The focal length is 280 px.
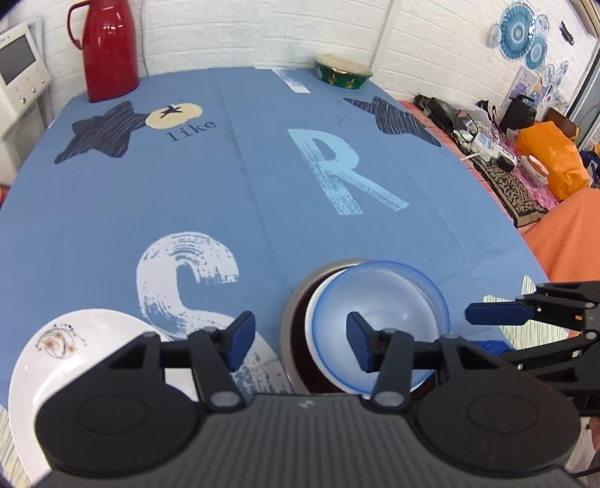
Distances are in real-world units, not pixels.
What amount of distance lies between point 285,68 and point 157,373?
0.813 meters

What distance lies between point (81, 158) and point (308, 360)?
0.442 metres

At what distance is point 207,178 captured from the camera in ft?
1.088

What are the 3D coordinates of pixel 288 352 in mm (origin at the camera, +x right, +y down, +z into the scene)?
(-14, 70, 183)

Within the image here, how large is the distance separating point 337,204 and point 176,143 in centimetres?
25.7

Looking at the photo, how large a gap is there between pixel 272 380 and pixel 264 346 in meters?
0.030

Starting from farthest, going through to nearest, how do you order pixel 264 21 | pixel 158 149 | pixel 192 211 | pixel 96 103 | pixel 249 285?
1. pixel 264 21
2. pixel 96 103
3. pixel 158 149
4. pixel 192 211
5. pixel 249 285

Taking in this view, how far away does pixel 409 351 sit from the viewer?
3.35 inches

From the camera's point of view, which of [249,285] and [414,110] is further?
[414,110]

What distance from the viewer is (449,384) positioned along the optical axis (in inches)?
2.40

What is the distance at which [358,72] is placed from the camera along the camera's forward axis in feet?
1.990

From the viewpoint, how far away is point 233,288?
25.2 cm

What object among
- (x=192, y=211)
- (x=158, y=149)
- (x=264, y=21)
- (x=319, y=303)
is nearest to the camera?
(x=319, y=303)

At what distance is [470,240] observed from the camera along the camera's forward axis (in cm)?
36.9

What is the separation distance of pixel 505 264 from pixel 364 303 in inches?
11.55

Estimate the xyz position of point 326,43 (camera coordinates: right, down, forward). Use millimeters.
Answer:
(48, -591, 645)

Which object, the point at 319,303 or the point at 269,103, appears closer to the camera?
the point at 319,303

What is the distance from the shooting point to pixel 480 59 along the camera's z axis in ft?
2.586

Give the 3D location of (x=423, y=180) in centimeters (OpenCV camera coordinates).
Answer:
(18.8, -11.5, 43.0)

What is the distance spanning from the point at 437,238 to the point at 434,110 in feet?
2.394

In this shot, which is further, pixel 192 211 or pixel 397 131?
pixel 397 131

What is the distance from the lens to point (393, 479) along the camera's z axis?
0.036 meters

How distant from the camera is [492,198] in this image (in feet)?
1.513
